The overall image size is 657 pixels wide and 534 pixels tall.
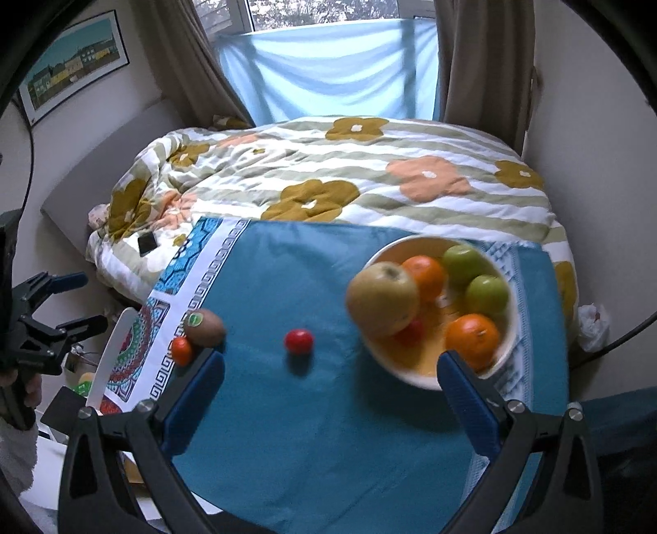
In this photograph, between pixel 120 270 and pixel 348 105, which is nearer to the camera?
pixel 120 270

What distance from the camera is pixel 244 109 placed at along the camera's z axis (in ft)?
4.36

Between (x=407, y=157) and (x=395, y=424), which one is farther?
(x=407, y=157)

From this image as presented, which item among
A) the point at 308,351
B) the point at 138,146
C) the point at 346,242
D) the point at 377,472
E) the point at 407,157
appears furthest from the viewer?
the point at 138,146

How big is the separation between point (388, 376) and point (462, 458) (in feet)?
0.43

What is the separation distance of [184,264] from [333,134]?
3.015 ft

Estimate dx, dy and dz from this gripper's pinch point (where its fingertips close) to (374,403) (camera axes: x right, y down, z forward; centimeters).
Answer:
(4.7, 9.3, 11.1)

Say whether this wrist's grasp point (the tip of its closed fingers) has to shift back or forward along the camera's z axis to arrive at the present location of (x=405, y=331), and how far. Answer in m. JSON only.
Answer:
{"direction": "forward", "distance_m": 0.123}

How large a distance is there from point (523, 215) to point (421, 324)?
63.2 cm

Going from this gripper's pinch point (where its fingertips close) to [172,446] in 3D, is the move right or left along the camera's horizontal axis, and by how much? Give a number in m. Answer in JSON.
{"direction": "left", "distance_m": 0.051}

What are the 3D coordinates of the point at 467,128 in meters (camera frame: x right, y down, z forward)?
(0.680, -0.746, 0.936)

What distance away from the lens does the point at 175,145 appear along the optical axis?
3.195ft

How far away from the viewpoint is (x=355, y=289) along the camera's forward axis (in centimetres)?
23.7

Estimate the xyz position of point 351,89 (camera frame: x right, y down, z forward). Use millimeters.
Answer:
(131, -1119, 1165)

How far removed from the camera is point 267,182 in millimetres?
856

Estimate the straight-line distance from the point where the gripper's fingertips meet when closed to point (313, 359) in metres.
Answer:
0.16

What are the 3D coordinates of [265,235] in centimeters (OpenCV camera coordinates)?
(-10.7, -7.4, 41.0)

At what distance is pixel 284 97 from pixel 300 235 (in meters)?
1.41

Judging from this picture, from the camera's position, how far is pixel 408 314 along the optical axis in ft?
0.73

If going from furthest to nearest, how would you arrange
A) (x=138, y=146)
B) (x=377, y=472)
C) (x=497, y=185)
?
(x=138, y=146) → (x=497, y=185) → (x=377, y=472)

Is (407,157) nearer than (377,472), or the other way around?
(377,472)

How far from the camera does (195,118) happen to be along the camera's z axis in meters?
1.31

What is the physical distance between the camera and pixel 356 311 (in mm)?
235

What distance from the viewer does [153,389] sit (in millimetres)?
272

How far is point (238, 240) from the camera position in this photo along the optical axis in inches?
16.30

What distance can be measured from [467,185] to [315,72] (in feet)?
3.72

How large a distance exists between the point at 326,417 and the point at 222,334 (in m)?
0.16
